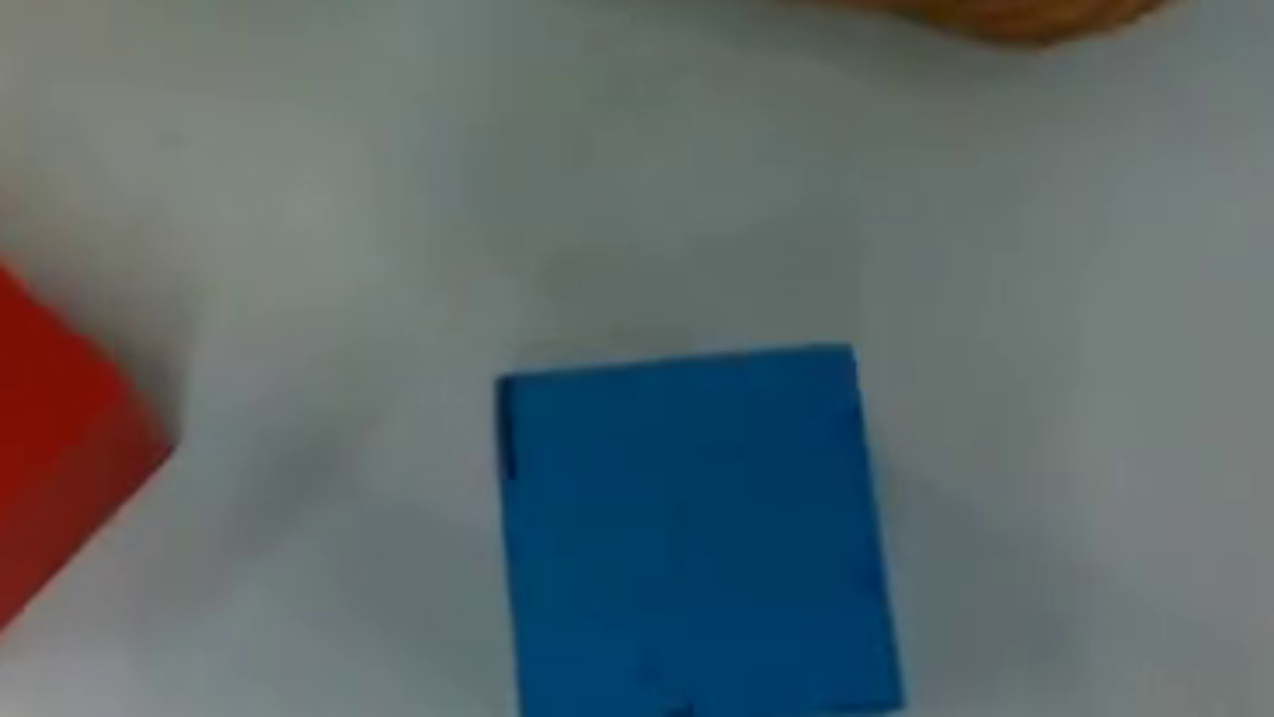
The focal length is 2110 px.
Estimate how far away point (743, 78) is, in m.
0.345
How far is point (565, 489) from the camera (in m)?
0.280
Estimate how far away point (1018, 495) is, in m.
0.326
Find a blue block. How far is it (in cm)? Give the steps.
Position in the image: (697, 558)
Edges: (511, 566), (878, 532)
Span in the image = √((878 − 511)² + (566 − 532)²) = 369 px
True span ≈ 4.8 cm
Depth = focal length × true span / span in the image = 2110 × 4.8 / 369 = 27.4 cm
